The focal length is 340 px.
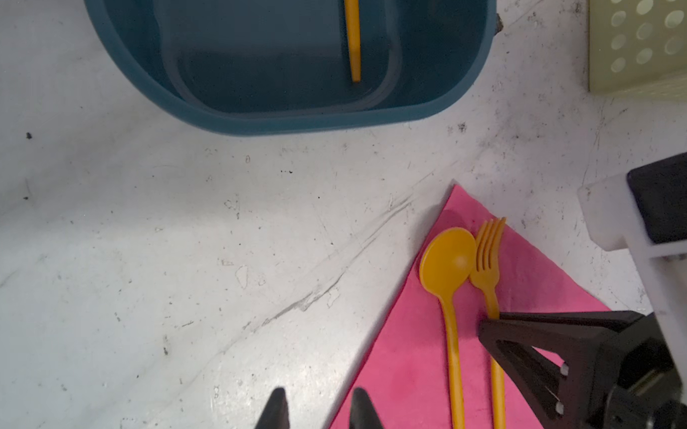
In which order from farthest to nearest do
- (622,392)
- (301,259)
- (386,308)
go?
(386,308) → (301,259) → (622,392)

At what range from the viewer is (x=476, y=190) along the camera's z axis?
24.2cm

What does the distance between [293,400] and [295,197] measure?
0.113 metres

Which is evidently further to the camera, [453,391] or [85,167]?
[453,391]

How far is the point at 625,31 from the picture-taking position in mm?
247

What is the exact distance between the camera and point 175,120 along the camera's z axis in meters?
0.171

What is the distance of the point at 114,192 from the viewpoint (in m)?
0.162

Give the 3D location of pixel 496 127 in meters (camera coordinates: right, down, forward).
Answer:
(0.107, -0.057, 0.247)

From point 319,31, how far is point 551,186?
20.1cm

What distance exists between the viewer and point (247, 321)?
189 mm

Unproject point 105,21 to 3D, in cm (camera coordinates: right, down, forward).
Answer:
(-7.5, -5.7, 10.2)

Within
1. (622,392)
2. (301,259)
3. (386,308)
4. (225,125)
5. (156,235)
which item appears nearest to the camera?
(225,125)

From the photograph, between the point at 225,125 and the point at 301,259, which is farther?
the point at 301,259

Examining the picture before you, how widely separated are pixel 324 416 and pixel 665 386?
0.163m

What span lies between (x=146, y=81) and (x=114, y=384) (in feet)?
0.476

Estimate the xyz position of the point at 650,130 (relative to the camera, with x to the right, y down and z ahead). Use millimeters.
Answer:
(259, -67, 305)

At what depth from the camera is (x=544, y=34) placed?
25.9cm

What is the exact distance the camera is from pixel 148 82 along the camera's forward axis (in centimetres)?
10.8

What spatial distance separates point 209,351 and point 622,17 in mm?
338

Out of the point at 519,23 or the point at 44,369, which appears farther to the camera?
the point at 519,23

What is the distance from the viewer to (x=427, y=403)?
9.07 inches

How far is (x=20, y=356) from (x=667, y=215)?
0.287 m

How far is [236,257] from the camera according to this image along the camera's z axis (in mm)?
185
